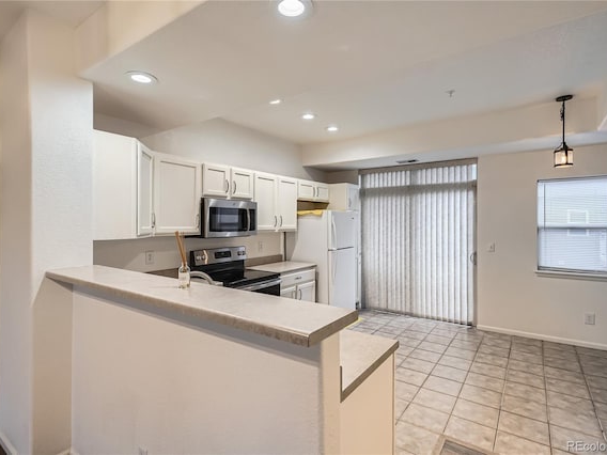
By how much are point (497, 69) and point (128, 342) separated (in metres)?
3.13

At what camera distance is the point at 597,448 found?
7.20ft

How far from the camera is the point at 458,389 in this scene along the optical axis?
2928 millimetres

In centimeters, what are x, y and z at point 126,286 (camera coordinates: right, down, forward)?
(-76, 25, 138)

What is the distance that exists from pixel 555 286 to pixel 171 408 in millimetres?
4574

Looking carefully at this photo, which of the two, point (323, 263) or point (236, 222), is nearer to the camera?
point (236, 222)

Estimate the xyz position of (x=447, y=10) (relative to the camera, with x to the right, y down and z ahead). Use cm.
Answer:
(58, -88, 135)

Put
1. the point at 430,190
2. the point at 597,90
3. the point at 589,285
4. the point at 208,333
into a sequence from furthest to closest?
the point at 430,190 → the point at 589,285 → the point at 597,90 → the point at 208,333

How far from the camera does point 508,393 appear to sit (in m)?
2.86

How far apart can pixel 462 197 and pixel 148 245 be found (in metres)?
4.11

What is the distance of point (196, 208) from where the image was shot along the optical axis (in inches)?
123

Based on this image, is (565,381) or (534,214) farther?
(534,214)

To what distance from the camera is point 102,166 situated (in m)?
2.11

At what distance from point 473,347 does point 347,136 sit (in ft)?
10.1

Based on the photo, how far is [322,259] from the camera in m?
4.57

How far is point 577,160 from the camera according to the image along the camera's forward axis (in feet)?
13.0

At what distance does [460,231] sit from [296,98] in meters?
3.06

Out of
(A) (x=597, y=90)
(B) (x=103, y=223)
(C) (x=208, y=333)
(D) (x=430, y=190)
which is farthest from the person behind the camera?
(D) (x=430, y=190)

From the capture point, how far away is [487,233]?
14.8ft

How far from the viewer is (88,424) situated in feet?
5.90

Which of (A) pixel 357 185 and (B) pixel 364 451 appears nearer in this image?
(B) pixel 364 451

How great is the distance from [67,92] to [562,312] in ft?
17.6

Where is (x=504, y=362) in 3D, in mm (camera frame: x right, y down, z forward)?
(2096, 1412, 3505)
